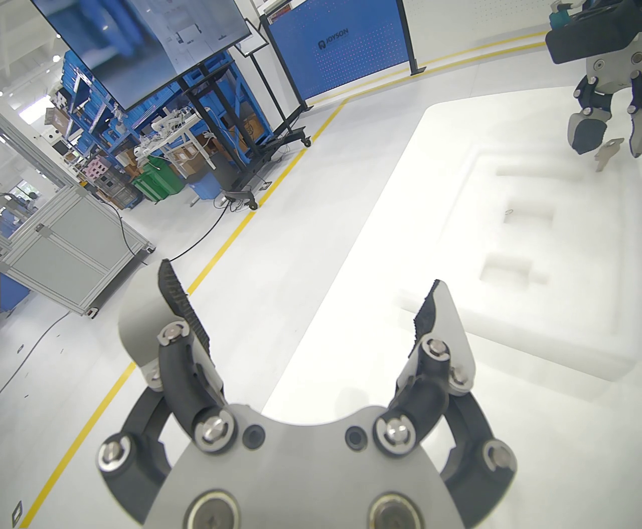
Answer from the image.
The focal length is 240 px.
**Question:** Which of the two, the spot at pixel x=439, y=101 or the spot at pixel x=80, y=79, is further from the camera?
**Answer:** the spot at pixel x=80, y=79

**Question:** What's the camera's distance to the spot at pixel x=100, y=215 (inches)?
**Answer:** ~85.0in

**Question:** From where this photo was taken, how far away is the spot at pixel x=169, y=328 (inches)?
**Answer:** ~3.3in

**Question:** I wonder if the spot at pixel x=557, y=117 is further away from the camera than the spot at pixel x=143, y=317. Reply YES or NO.
**Answer:** YES

**Question:** distance from the spot at pixel x=100, y=215 to the spot at pixel x=80, y=79 (inches)?
**Answer:** ~100.7in

**Question:** Work out how far the spot at pixel x=136, y=310 is from the camera's viewpoint. (Unit: inches)
**Answer:** ~3.4in

**Question:** From the spot at pixel x=169, y=328, how far is the spot at pixel x=136, y=310 (inches)?
**Answer:** ~0.6in

